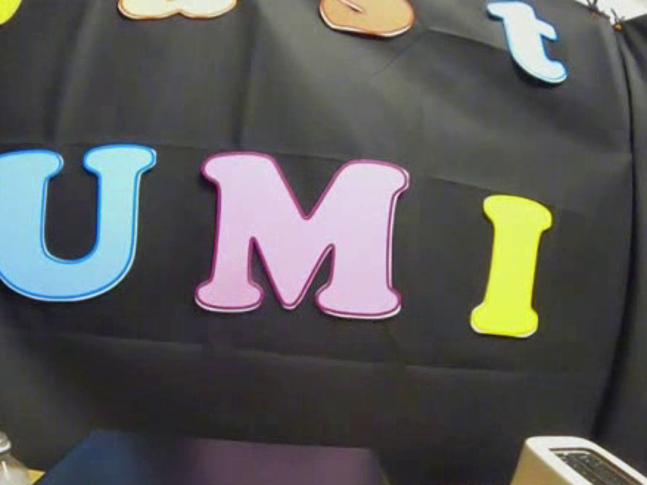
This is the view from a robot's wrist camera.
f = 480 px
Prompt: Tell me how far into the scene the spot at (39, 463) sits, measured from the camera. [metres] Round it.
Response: Approximately 0.67 m.

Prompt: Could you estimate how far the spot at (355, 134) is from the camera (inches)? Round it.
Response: About 34 in.

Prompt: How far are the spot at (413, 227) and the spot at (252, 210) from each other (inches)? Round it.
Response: Approximately 11 in.

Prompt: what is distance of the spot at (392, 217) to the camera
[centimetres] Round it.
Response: Close to 85 cm.

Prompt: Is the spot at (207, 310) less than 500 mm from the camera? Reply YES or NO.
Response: NO.

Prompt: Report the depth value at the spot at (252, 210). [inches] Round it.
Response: I'd estimate 32 in.

